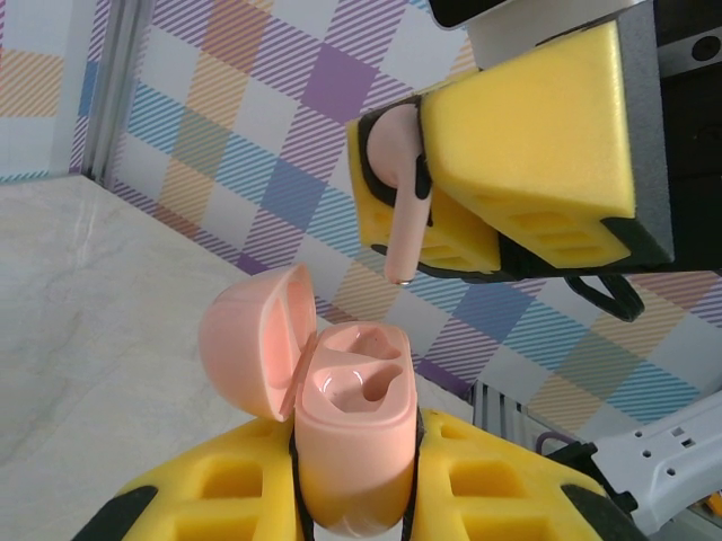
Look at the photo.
Query: What's the as-the-crow-flies distance from the surface at (25, 415) to the surface at (595, 152) in millimeters? A rough figure will do. Spell it out.
Result: Four hundred twenty-nine millimetres.
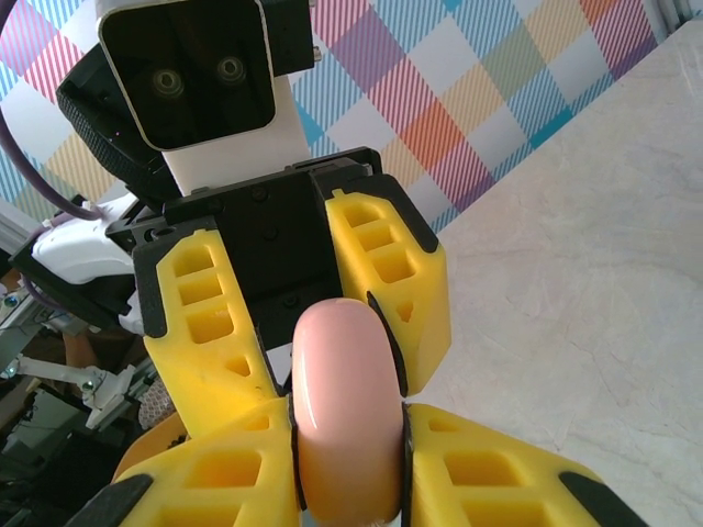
Query: What's the as-the-crow-flies distance from the surface at (28, 203) to the surface at (166, 63) in millimeters? A rough figure will do. Spell it out.
Result: Seven hundred fourteen millimetres.
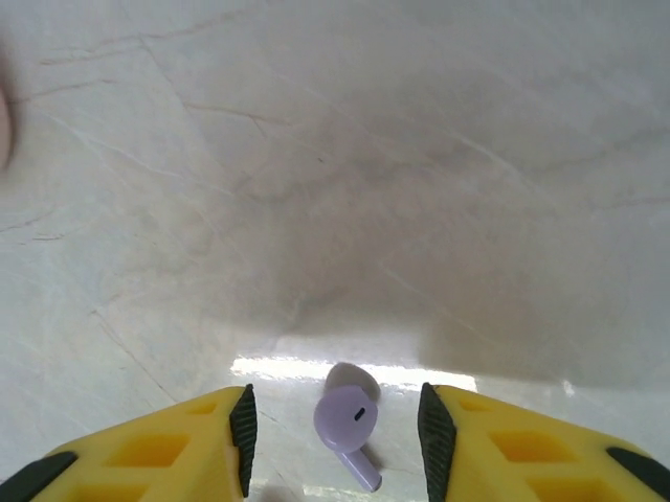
Query: What's the as-the-crow-flies distance from the surface at (139, 121) to the surface at (532, 324) in millimeters? A rough figure will do. Spell it out.
Result: One hundred six millimetres.
